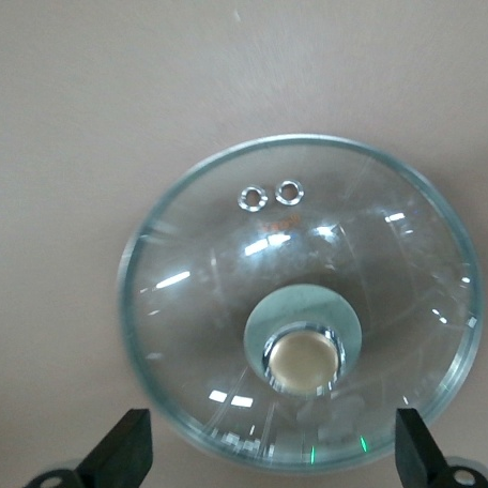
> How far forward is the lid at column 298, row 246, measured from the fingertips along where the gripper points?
Roughly 4.1 in ahead of the tips.
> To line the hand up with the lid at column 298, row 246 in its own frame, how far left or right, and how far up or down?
It's 0.3 in right and 2.5 in up in the gripper's frame.
